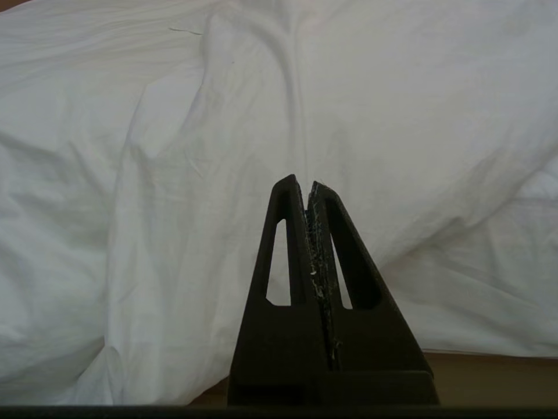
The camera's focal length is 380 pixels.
1. Compare the surface at (83, 53) with the surface at (61, 305): which one is closer to the camera?
the surface at (61, 305)
2. Check: the surface at (407, 176) nearer than 74 cm to camera?
yes
3. How far does the camera sit from the surface at (537, 221)? A rough figure will do.
35 cm.
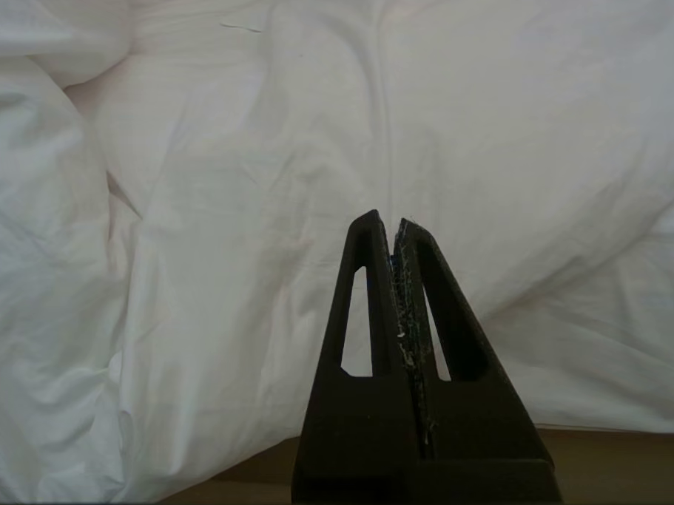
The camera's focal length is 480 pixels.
4. Compare the surface at (206, 209) with the surface at (638, 375): which one is closer to the camera?
the surface at (206, 209)
5. Check: the surface at (27, 381) nearer than 10 cm to camera?
no
6. How far does the camera sit from the surface at (550, 68)? A rough figure will do.
35 cm.
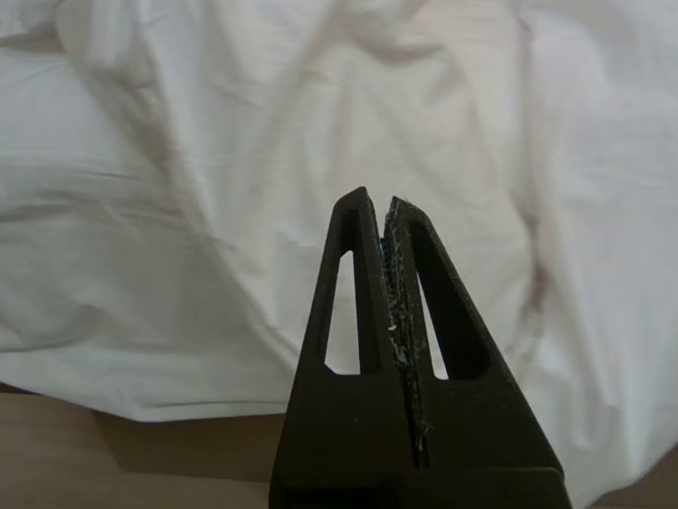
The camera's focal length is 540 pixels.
7. Check: the surface at (102, 207) nearer than 20 cm to camera?
no
8. How far does the camera sit from the surface at (141, 303)? A rough figure will do.
50 cm.
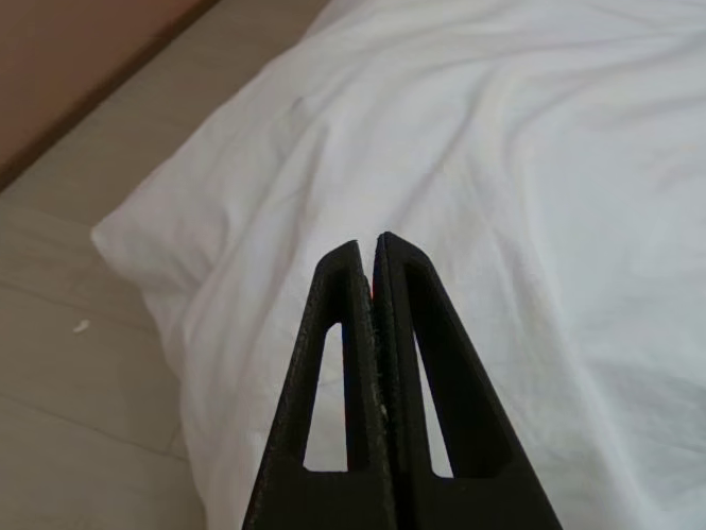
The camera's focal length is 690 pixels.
9. Check: the surface at (231, 343) nearer than 30 cm to camera?
no
10. How far does the camera sit from the surface at (143, 248)? A rough figure will do.
58 cm.
